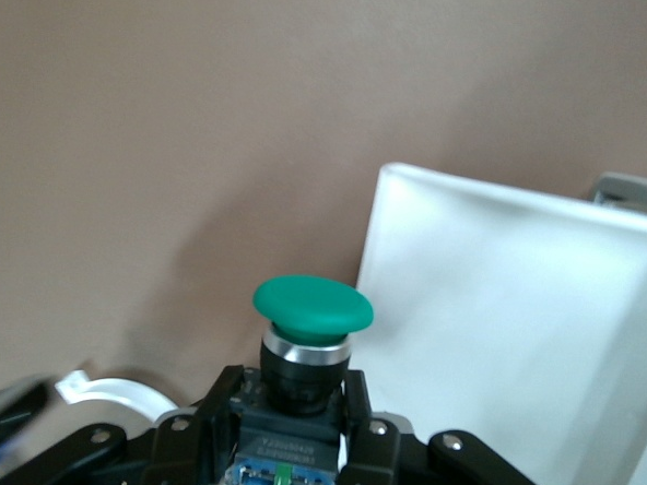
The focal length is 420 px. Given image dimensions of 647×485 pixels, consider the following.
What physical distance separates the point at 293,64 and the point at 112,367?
345mm

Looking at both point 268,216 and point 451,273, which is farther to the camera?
point 268,216

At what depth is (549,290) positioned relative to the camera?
9.06 inches

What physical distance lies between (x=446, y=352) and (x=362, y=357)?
0.059 meters

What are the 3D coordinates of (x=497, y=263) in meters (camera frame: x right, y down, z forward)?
(0.099, 0.012, 0.239)

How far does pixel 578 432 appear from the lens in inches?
9.50

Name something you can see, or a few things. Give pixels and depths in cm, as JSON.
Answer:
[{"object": "empty drawer tray", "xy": [517, 336], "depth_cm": 24.5}]

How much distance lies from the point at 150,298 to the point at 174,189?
0.111 meters

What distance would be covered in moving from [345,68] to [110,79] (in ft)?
0.637

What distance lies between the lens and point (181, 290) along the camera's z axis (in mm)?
391

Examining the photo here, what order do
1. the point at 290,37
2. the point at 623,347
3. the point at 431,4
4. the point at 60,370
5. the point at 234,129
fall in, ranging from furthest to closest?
1. the point at 60,370
2. the point at 234,129
3. the point at 290,37
4. the point at 431,4
5. the point at 623,347

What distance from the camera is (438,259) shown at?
25.5 cm

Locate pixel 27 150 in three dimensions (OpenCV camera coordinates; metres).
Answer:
(-0.265, -0.083, 0.374)

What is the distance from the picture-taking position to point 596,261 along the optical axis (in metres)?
0.215

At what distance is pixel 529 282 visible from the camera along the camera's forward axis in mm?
234

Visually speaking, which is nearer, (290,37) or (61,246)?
(290,37)

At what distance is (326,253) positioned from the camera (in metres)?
0.358

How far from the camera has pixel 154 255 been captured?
1.262 feet
